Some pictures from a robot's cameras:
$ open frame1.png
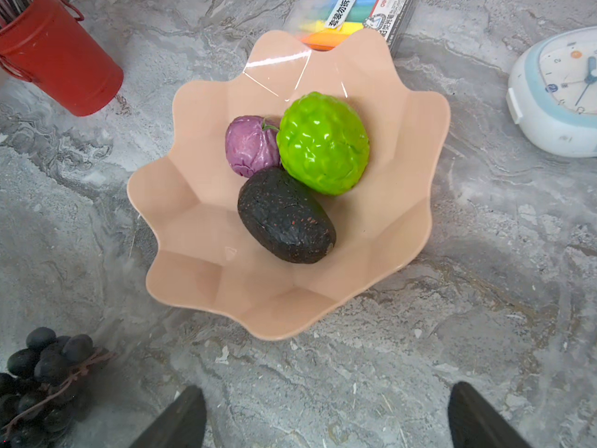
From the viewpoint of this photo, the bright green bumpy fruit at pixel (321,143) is 22 cm away.
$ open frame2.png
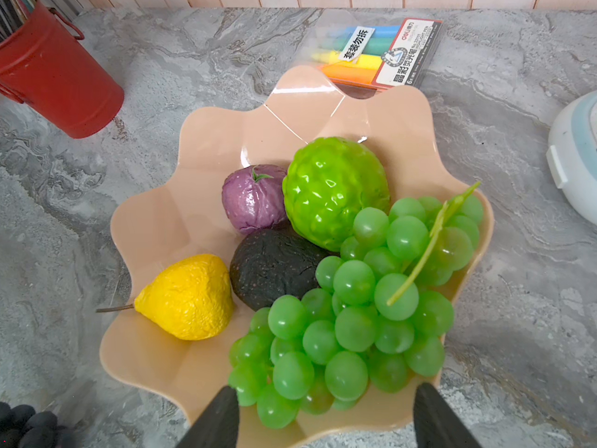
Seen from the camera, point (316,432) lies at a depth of 16 cm.
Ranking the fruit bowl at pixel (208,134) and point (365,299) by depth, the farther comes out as the fruit bowl at pixel (208,134).
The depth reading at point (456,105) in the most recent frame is 27 cm.
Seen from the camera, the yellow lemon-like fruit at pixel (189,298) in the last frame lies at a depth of 19 cm.
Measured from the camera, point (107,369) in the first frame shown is 29 cm away.
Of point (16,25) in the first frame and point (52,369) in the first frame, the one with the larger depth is point (16,25) in the first frame.
